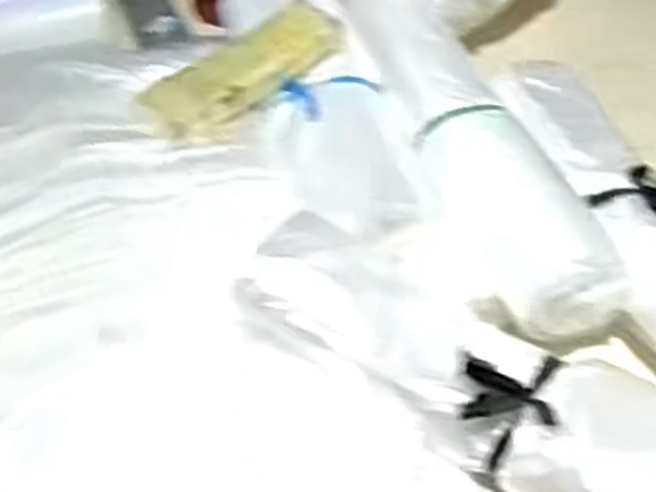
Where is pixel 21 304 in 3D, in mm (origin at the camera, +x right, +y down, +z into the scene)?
(-197, 37, 682)

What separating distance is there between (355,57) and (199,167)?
0.608ft

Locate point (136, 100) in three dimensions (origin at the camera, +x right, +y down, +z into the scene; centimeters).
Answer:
(-15.3, -12.0, 81.8)

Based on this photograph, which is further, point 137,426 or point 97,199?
point 97,199

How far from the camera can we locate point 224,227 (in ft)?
2.30

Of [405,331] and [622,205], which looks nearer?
[405,331]

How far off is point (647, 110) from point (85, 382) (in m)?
0.60

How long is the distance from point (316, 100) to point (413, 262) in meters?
0.17

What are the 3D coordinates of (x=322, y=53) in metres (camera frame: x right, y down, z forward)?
(-0.004, -0.167, 0.846)

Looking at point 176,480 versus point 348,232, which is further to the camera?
point 348,232

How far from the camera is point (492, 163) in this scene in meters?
0.74

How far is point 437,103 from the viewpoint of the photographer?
2.562 feet

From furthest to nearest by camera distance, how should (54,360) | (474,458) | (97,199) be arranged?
(97,199) → (54,360) → (474,458)

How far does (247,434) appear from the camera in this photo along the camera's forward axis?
24.16 inches

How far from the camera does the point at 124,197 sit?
2.392 ft

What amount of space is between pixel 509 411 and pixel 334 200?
0.698ft

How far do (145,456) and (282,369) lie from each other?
3.69 inches

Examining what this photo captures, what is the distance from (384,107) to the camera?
2.570 ft

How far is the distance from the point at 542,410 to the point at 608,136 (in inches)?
12.63

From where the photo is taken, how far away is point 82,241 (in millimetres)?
705

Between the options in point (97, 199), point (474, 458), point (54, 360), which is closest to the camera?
point (474, 458)

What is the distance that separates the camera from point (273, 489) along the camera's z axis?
590mm

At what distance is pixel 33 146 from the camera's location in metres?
0.76
